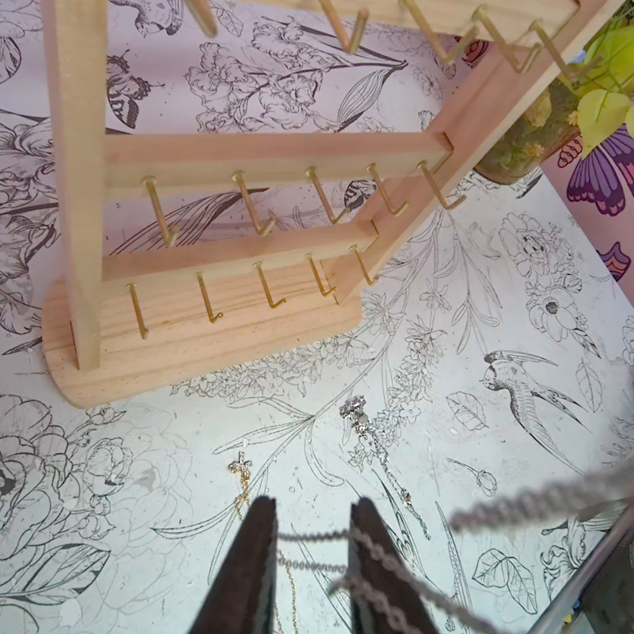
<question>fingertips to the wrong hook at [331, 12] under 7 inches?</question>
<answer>yes</answer>
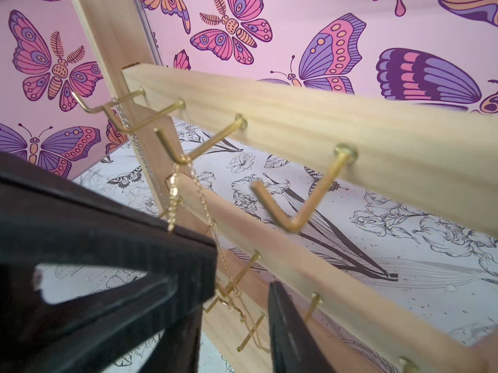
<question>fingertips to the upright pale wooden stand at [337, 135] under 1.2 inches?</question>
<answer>no</answer>
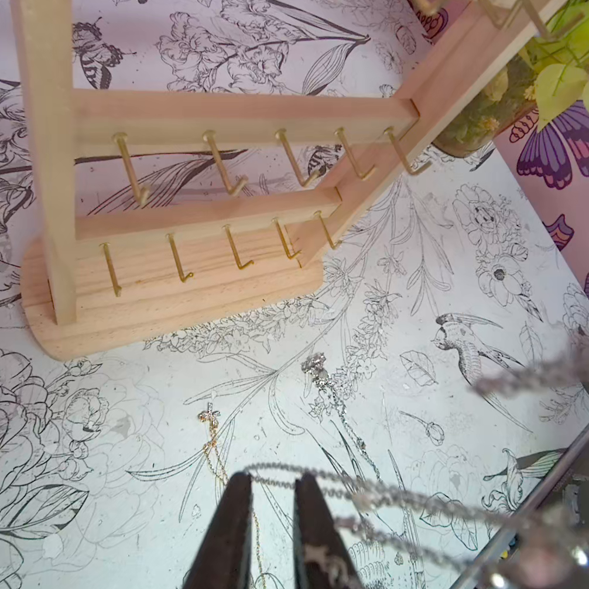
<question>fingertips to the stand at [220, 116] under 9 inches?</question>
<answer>yes</answer>
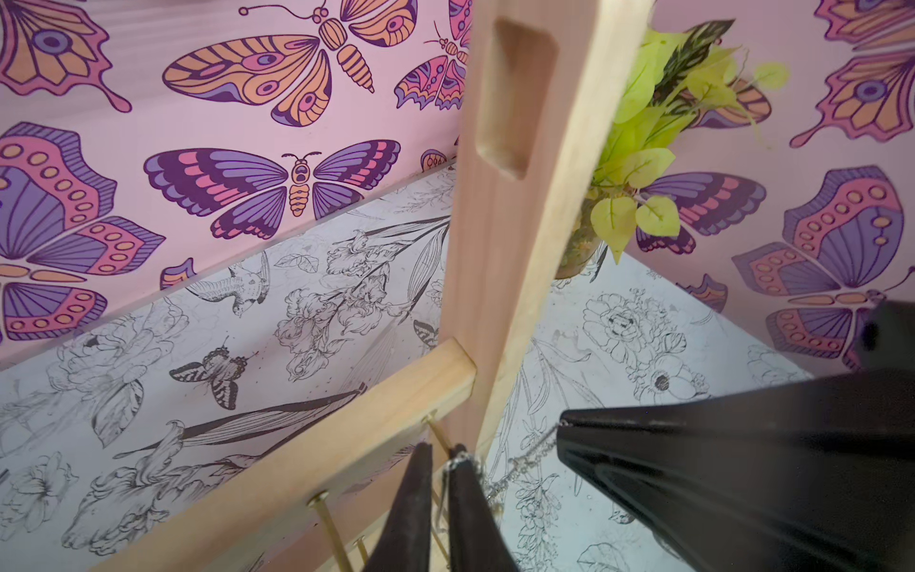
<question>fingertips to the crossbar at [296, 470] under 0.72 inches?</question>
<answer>no</answer>
